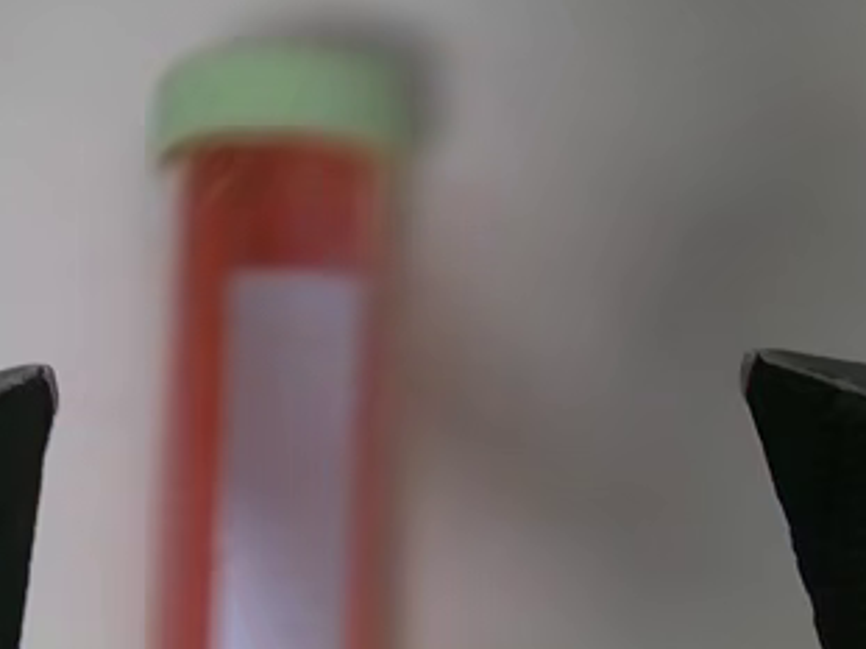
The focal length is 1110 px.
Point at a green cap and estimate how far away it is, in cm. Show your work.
Location: (246, 90)
Edge pixels: (158, 101), (408, 92)
Apparent span = sqrt((408 - 158)**2 + (101 - 92)**2) = 250 px
True span ~ 3.6 cm
Depth = focal length * true span / apparent span = 1110 * 3.6 / 250 = 16.0 cm
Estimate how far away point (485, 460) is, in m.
0.15
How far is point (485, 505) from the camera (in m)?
0.15
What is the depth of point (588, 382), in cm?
15.4
